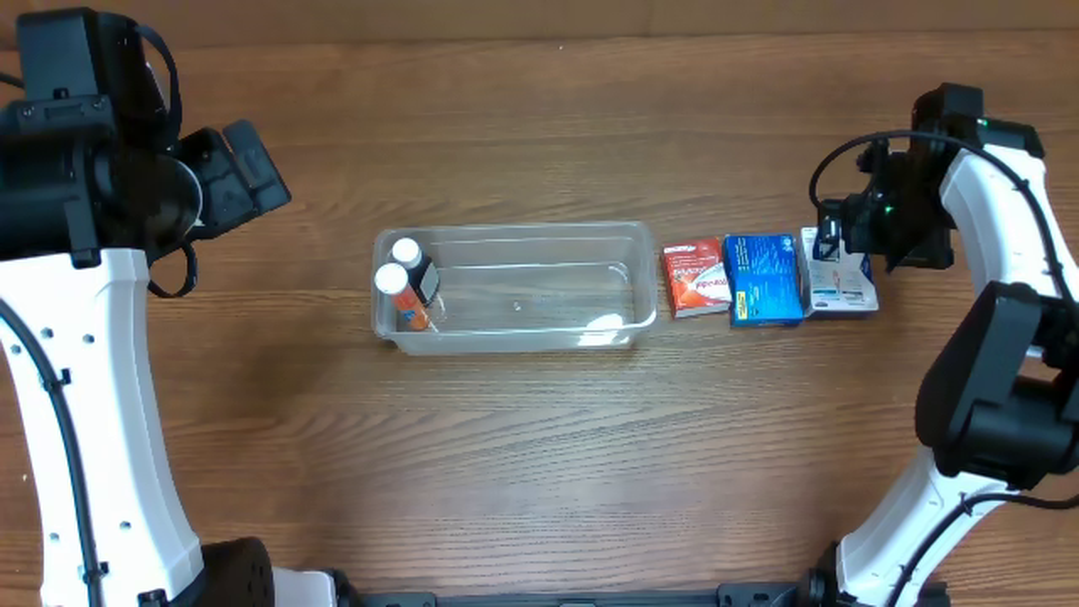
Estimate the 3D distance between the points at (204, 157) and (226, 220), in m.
0.045
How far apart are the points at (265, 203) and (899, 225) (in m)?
0.588
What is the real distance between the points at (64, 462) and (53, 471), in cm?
0.7
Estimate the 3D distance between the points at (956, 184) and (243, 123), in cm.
55.9
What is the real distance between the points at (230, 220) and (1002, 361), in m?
0.525
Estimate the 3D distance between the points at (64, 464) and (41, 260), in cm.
9.7
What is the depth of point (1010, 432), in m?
0.504
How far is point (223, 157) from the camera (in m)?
0.540
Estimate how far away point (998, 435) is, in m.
0.505
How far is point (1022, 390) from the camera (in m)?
0.512
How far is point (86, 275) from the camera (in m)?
0.362
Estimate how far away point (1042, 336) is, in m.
0.515
